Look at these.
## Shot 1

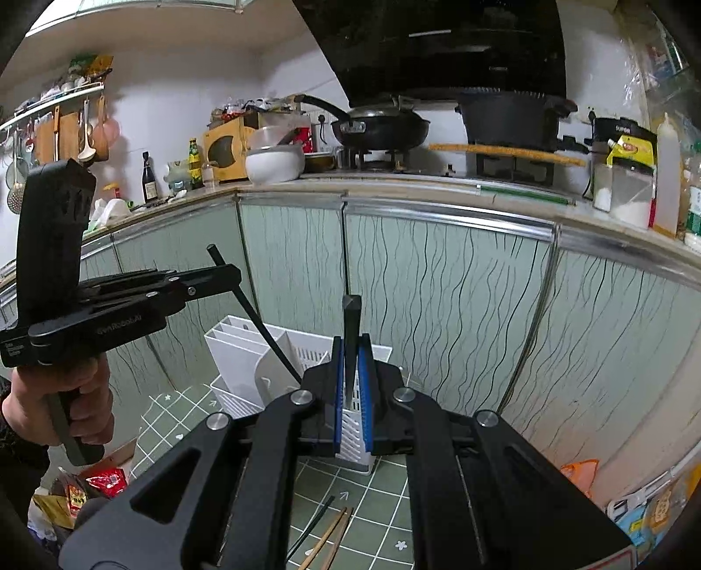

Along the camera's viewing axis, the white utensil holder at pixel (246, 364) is 306 mm out.
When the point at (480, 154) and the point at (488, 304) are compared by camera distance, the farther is the point at (480, 154).
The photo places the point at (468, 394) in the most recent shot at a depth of 569 mm.
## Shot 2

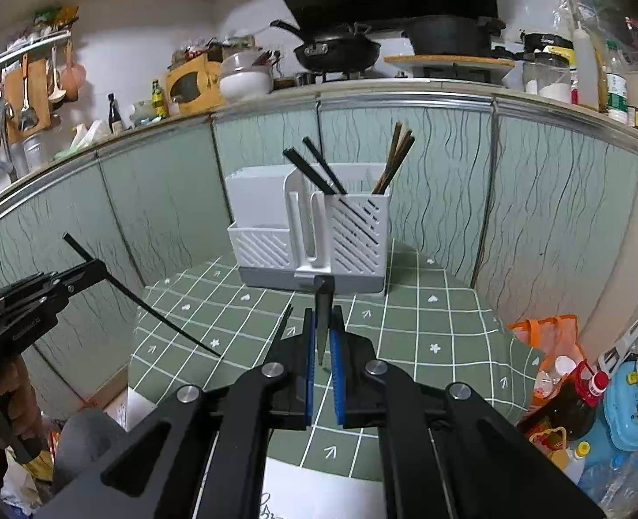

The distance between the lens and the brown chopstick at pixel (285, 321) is 376 mm.
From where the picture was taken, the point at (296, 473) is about 199 mm away.
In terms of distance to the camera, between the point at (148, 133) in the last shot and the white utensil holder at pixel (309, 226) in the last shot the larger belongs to the point at (148, 133) in the last shot.
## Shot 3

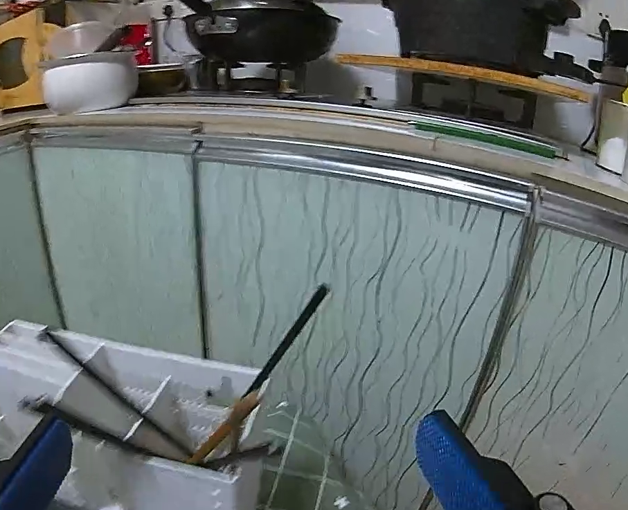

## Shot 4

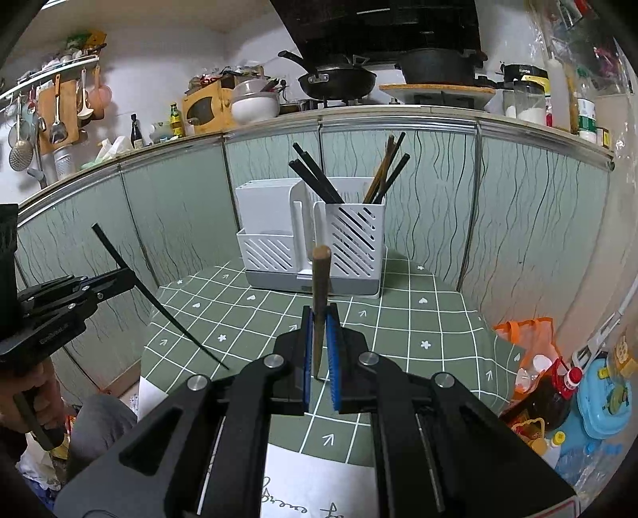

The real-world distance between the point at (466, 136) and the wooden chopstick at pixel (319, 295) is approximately 595 mm.
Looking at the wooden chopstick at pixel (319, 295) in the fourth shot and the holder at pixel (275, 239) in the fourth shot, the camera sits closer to the wooden chopstick.
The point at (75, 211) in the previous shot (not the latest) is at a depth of 738 mm.
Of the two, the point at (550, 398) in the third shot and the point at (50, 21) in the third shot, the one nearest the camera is the point at (550, 398) in the third shot.
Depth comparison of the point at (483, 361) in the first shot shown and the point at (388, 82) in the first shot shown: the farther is the point at (388, 82) in the first shot shown.
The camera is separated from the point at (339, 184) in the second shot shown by 317 mm.
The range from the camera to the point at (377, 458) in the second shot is 206 mm.
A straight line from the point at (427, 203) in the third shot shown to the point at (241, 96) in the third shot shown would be 371 mm long.
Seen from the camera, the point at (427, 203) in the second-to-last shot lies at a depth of 476 mm.
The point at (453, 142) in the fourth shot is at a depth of 489 mm.
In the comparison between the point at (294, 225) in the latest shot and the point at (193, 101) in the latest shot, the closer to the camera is the point at (294, 225) in the latest shot.
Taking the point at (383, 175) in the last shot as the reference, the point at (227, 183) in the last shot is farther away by 665 mm.
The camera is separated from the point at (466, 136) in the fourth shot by 463 mm.
